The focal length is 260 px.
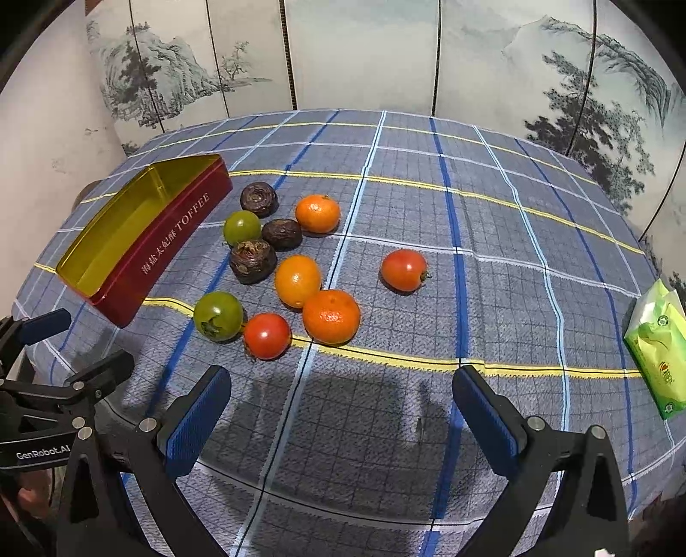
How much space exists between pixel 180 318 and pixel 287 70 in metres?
0.932

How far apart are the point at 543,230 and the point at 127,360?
16.25 inches

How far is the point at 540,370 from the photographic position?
15.2cm

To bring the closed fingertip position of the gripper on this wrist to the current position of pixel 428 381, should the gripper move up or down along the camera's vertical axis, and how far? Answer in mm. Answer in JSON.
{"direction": "down", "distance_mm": 23}

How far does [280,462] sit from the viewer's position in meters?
0.132

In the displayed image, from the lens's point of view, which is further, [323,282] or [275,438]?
[323,282]

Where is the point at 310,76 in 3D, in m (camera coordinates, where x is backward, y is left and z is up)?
(-0.685, 0.104, 0.741)

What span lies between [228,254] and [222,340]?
0.305 feet

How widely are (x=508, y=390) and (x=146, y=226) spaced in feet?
1.103

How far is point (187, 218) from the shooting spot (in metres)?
0.248

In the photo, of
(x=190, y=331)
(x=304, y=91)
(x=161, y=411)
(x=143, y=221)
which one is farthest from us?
(x=304, y=91)

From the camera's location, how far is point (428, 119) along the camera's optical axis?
1.516 ft

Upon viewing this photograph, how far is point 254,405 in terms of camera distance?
15.5cm

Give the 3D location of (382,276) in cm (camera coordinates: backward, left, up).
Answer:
(-21.2, -3.4, 1.2)

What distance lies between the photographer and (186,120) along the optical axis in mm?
1031

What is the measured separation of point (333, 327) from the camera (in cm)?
16.1

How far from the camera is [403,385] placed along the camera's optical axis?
159 millimetres

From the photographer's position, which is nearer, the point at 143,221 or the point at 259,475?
the point at 259,475

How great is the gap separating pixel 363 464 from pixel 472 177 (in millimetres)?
358

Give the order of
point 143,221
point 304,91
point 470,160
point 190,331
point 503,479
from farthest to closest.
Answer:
point 304,91 → point 470,160 → point 143,221 → point 190,331 → point 503,479

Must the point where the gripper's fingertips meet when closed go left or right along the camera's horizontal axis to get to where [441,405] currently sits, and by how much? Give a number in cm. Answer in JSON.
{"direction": "right", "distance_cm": 6.3}

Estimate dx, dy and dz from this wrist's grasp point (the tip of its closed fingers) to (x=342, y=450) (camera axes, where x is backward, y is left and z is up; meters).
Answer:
(-0.008, 0.000, -0.059)

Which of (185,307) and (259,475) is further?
(185,307)

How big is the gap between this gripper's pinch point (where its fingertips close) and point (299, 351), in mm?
57

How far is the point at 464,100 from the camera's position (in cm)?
62.0

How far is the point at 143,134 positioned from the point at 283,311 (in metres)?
1.806

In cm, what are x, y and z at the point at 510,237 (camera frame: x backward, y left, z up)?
(-23.5, -18.2, 5.7)
